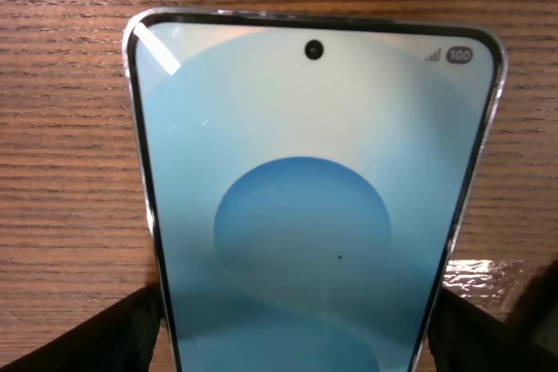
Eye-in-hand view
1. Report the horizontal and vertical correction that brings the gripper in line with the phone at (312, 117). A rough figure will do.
0 centimeters right, 6 centimeters up
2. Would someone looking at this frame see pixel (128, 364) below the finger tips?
yes
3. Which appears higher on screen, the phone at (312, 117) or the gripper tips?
the phone at (312, 117)
